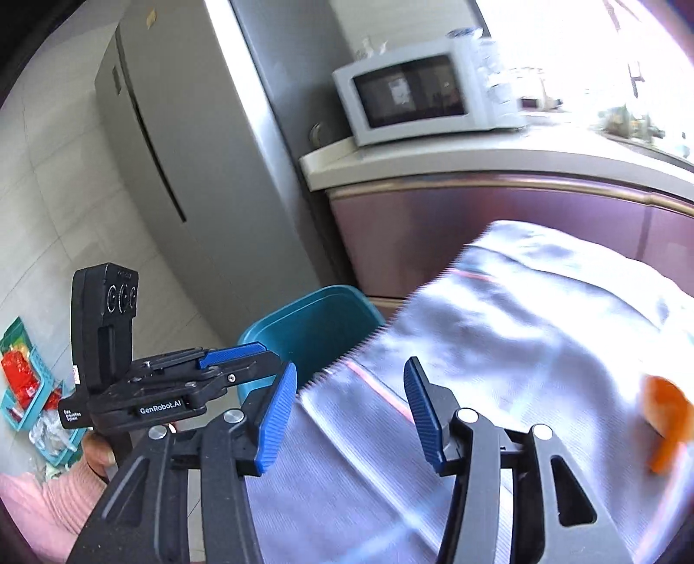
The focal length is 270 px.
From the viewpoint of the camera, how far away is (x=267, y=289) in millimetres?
791

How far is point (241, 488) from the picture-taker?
49mm

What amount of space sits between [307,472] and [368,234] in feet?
1.754

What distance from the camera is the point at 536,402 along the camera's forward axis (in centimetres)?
13.5

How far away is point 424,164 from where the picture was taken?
0.433 m

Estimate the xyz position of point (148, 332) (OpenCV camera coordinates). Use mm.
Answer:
(-1014, 164, 1069)

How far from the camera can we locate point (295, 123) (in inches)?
20.52

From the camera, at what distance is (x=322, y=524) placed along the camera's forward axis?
0.393 ft

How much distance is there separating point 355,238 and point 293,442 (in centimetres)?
52.8

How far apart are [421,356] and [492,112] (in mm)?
602

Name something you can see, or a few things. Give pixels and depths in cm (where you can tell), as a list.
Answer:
- grey fridge (182,143): 52.4 cm
- white microwave (416,91): 48.2 cm
- small teal basket (25,391)
- maroon counter (476,208): 44.0 cm
- orange scrap (666,416)
- table cloth (521,330): 17.2 cm

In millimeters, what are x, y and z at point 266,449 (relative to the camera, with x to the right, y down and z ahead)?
(-25, 45, 69)

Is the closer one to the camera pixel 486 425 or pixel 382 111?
pixel 486 425

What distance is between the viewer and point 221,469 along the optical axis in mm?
52

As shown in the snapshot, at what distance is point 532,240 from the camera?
0.248 metres

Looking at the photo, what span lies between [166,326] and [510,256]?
1460 millimetres

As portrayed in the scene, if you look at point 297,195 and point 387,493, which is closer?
point 387,493

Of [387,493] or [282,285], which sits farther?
[282,285]
